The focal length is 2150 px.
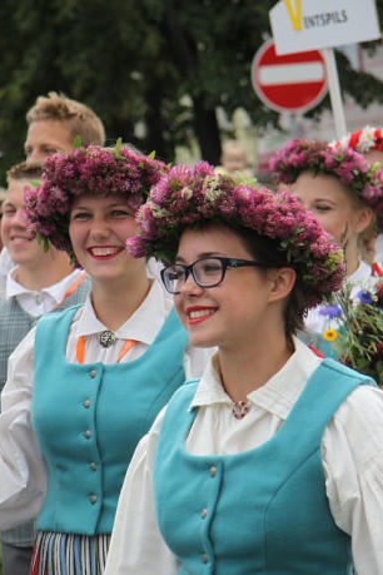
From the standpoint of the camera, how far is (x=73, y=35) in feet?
80.4

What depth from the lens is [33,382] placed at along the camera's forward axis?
255 inches

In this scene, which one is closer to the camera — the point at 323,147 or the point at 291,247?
the point at 291,247

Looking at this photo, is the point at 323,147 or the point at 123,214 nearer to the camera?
the point at 123,214

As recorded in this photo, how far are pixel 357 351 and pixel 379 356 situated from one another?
115 millimetres

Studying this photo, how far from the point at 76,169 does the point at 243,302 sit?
185 centimetres

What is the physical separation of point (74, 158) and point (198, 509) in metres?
2.06

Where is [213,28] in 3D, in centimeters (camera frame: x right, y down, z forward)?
(26, -304, 2527)

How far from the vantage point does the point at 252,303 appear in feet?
15.3

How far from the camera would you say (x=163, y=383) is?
6199 millimetres

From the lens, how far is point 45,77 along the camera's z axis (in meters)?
26.0

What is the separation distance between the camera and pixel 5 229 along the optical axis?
26.4 feet

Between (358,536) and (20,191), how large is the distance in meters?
3.98

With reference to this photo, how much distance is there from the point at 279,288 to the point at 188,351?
1.58 metres

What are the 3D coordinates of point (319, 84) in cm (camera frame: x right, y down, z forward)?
(89, -140, 1489)

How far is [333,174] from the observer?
7.62 m

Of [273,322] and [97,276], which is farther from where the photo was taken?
[97,276]

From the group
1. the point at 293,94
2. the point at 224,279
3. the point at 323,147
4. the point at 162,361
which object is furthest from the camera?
the point at 293,94

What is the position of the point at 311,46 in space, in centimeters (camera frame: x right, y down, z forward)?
(65, -130, 1166)

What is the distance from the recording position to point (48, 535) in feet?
21.1

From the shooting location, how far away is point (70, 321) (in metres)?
6.59

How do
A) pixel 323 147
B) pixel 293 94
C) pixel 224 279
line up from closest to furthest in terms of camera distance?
pixel 224 279, pixel 323 147, pixel 293 94

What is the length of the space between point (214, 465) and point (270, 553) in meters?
0.25
